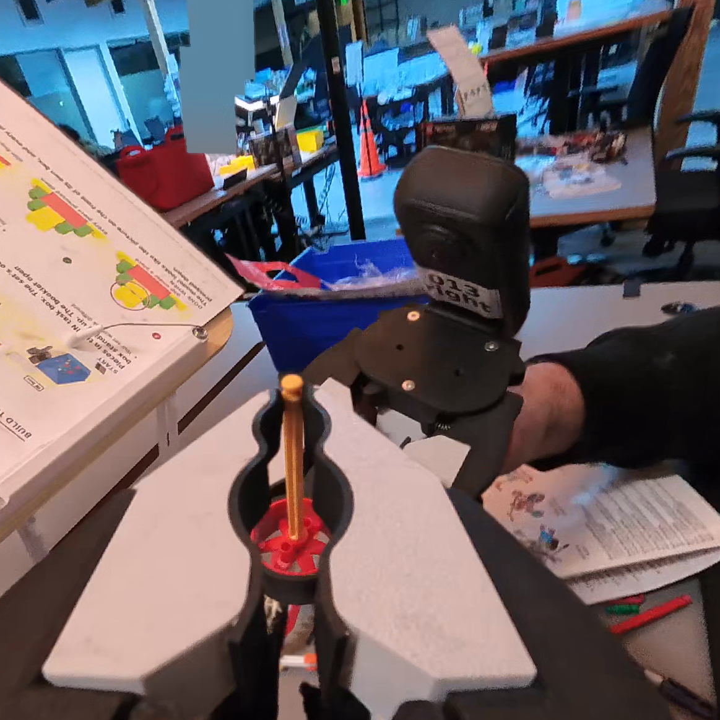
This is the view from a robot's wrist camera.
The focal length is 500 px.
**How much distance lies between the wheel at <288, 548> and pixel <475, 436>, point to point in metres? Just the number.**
0.09

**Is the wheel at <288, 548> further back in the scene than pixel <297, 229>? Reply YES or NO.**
NO.

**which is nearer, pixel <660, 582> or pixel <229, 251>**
pixel <660, 582>

